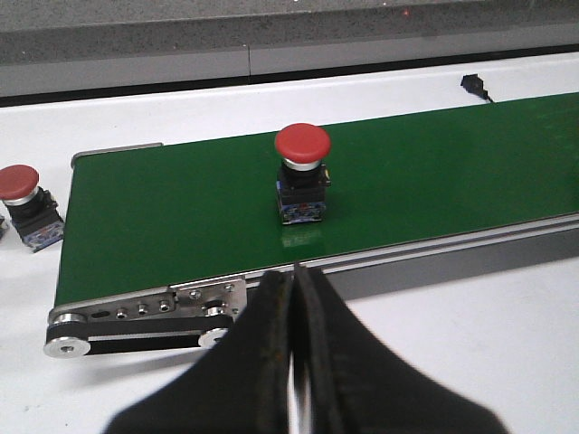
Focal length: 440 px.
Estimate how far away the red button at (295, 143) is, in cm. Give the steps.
Actual size ≈ 3.6 cm
Edges: (275, 143), (330, 143)
Size in the image = 330 - 275 = 55 px
Distance from the camera = focal length × actual size / size in the image = 440 × 3.6 / 55 = 28.8 cm
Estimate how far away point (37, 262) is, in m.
0.399
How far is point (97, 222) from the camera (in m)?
0.346
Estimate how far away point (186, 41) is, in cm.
53.2
